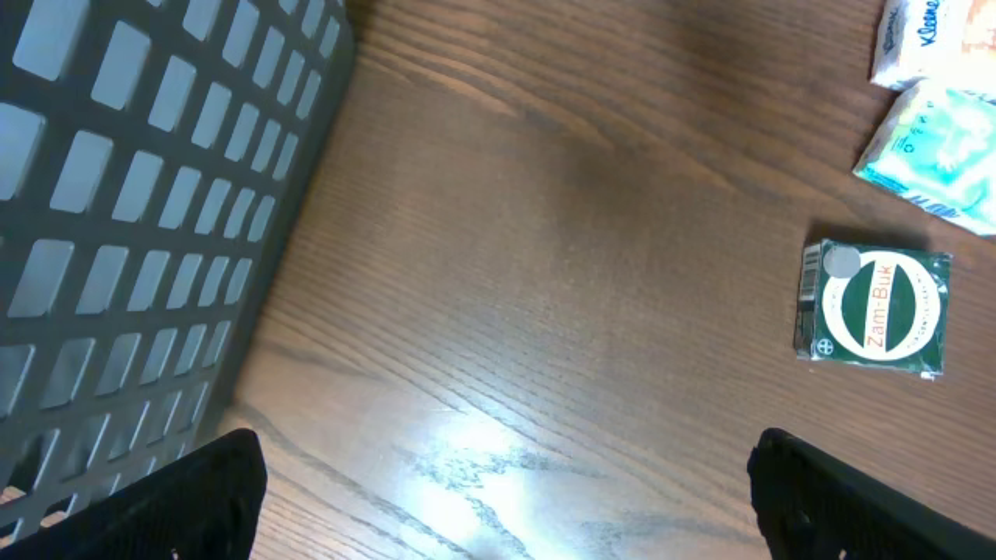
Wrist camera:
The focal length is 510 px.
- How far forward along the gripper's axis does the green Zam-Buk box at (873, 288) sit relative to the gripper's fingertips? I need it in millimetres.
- 158 mm
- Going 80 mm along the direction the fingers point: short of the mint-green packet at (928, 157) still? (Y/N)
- Y
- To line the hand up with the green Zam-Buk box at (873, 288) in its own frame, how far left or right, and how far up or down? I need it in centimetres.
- Right 19.1 cm and down 4.4 cm
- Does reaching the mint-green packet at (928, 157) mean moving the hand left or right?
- Right
